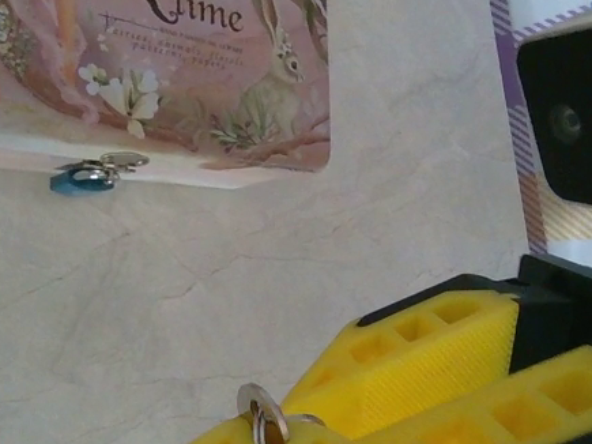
(1) Between the spot at pixel (204,66) and the spot at pixel (366,203), what's closest to the camera? Tell me briefly.
Solution: That's the spot at pixel (204,66).
(2) What's the depth to the spot at pixel (135,341)? Tell me briefly.
Solution: About 31.3 centimetres from the camera.
(3) depth from camera for the spot at pixel (340,388)
Tell me briefly.
Solution: The depth is 11.4 centimetres.
(4) Check whether the spot at pixel (438,309) lies at a greater depth than the spot at pixel (135,371).
Solution: no
(5) Give me the depth of the spot at pixel (479,334). Tell me briefly.
Solution: The camera is 12.3 centimetres from the spot at pixel (479,334).
(6) I'm wondering how far the spot at pixel (340,388) is from the spot at pixel (438,309). Tell me briefly.
Solution: Roughly 3.6 centimetres.
(7) Report the point-to-point distance between the spot at pixel (204,66) and the spot at pixel (135,371). Tell me briefly.
Solution: It's about 18.0 centimetres.
